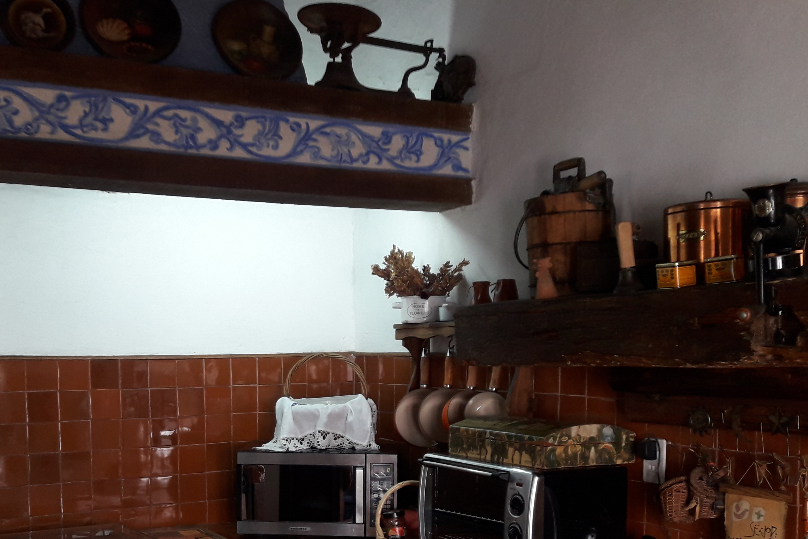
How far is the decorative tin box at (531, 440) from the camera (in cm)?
251.3
